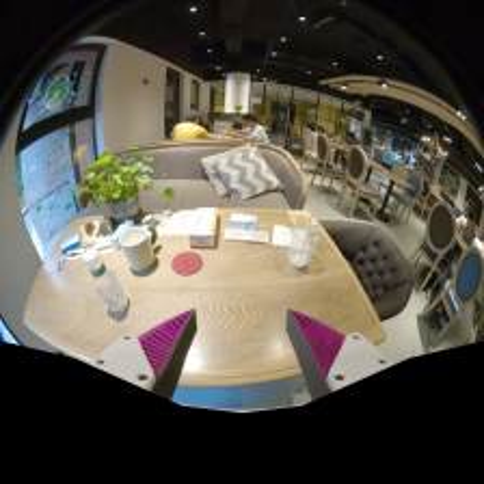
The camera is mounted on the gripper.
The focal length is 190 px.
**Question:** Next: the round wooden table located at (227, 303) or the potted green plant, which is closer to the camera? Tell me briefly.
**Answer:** The round wooden table sits closer.

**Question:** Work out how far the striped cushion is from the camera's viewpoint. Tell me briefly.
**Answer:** 1.290 m.

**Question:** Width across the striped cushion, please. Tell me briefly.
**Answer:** Something like 0.476 m.

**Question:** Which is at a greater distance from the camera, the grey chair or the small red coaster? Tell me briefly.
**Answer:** I'd go with the grey chair.

